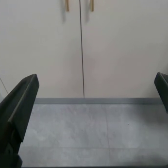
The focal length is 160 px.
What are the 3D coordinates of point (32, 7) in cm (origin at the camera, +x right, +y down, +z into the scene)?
(-17.8, -26.5, 54.3)

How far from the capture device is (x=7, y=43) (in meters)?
0.643

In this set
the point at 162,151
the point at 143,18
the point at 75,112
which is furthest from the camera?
the point at 75,112

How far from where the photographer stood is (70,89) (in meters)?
0.827

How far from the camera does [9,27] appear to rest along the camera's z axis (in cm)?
59.5

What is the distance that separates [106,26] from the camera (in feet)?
1.913

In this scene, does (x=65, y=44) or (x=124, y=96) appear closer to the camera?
(x=65, y=44)

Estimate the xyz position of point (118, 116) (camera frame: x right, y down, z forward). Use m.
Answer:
(0.197, 0.190, 0.908)

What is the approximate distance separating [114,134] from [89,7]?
0.617 meters

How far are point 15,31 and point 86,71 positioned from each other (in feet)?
1.099

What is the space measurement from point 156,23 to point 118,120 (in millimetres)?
540

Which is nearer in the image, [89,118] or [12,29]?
[12,29]

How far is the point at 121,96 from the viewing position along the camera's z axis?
0.856 m

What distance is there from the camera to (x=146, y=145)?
767 mm

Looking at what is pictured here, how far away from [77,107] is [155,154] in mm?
491

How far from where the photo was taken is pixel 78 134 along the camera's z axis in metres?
0.833

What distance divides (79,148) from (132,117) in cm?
35.3

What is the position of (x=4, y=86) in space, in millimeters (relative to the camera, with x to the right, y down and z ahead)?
(-415, 14, 819)

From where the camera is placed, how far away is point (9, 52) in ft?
2.210

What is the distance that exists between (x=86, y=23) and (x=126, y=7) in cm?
14.9

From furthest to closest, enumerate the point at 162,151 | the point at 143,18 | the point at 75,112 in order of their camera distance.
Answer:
the point at 75,112
the point at 162,151
the point at 143,18

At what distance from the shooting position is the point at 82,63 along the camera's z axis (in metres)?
0.707

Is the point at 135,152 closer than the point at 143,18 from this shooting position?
No
